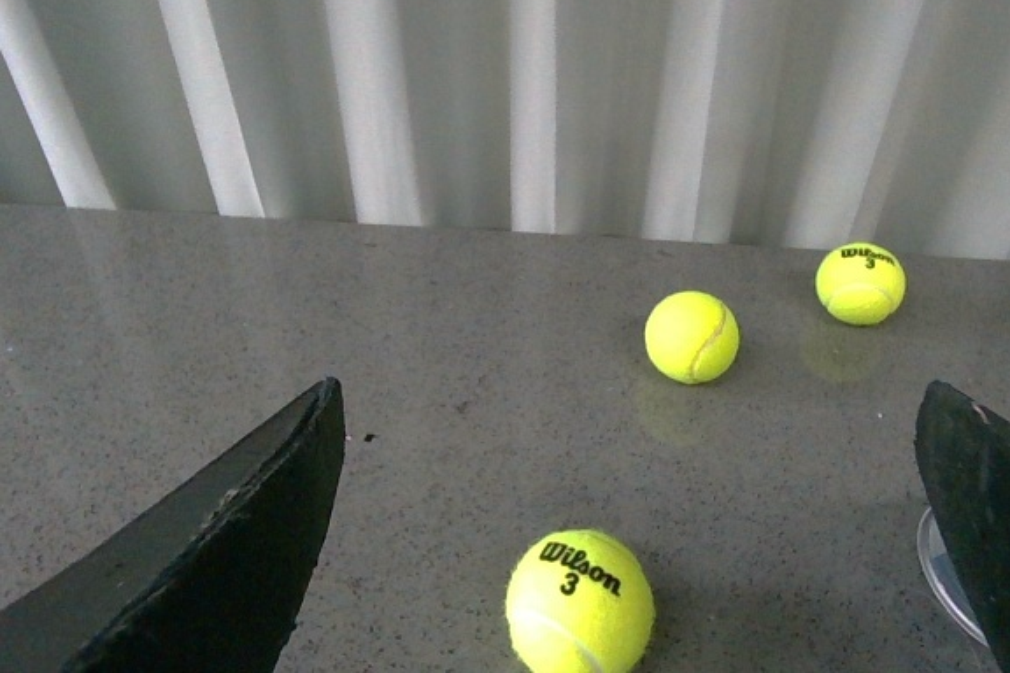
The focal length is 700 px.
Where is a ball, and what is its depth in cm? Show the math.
Pixel: (579, 603)
Endpoints: (505, 601), (653, 601)
Span in pixels = 653 - 505 = 148 px
Real span: about 6.7 cm
Distance = focal length * real span / span in pixels = 700 * 6.7 / 148 = 31.7 cm
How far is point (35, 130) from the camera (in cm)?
68.0
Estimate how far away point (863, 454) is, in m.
0.454
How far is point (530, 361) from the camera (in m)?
0.525
